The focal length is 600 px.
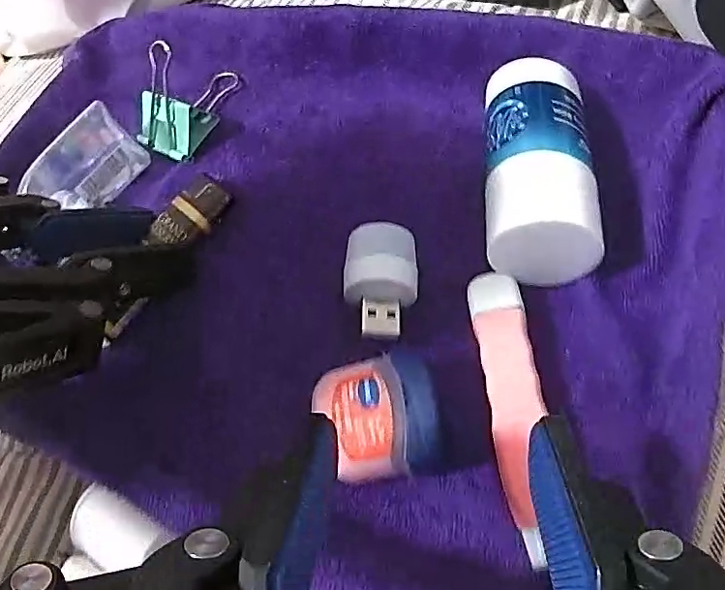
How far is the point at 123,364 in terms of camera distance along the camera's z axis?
0.215 meters

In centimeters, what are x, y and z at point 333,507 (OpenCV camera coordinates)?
(-0.9, 6.2, 16.8)

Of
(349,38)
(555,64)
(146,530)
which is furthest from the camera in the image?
(349,38)

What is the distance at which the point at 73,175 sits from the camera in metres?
0.246

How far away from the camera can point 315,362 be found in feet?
0.637

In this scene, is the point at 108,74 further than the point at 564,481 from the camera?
Yes

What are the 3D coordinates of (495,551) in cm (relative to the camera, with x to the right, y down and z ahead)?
(3.4, 7.0, 14.8)

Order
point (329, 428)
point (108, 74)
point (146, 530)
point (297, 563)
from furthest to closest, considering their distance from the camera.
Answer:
point (108, 74) > point (146, 530) > point (329, 428) > point (297, 563)

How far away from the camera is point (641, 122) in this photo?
0.630 ft

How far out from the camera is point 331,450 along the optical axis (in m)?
0.113

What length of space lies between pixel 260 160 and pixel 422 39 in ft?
0.282

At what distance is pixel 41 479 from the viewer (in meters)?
0.206

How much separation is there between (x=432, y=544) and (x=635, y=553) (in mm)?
91

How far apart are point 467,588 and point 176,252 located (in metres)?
0.155

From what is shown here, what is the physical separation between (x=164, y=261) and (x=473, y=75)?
14.2cm

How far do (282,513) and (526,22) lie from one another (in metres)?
0.201

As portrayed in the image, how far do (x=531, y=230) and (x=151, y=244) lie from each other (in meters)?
0.148

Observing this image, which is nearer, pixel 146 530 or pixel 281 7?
pixel 146 530

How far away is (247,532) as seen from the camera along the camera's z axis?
3.22 inches

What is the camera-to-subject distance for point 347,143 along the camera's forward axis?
0.794ft

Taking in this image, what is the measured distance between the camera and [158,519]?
0.162 meters

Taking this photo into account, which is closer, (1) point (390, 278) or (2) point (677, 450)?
(2) point (677, 450)

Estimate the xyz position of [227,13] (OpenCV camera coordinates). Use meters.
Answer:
(-0.071, -0.140, 0.271)
